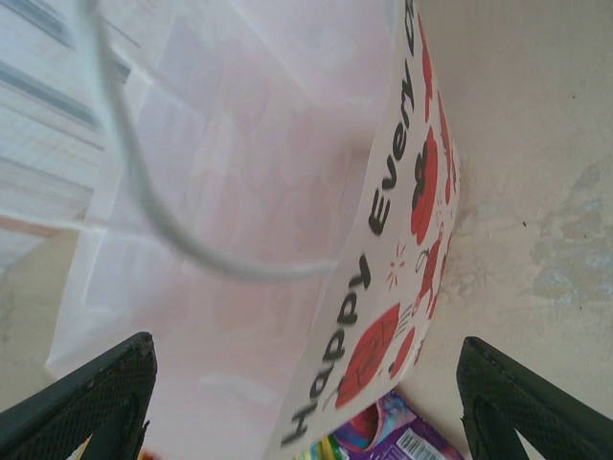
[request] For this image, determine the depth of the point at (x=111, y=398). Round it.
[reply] 7 centimeters or so.
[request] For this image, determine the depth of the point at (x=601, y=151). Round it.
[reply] 31 centimeters or so.
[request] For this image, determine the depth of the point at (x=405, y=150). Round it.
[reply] 14 centimeters or so.
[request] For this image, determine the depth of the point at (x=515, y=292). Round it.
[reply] 31 centimeters or so.
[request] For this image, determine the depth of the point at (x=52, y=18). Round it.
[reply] 37 centimeters or so.
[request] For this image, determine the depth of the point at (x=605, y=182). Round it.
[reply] 30 centimeters or so.
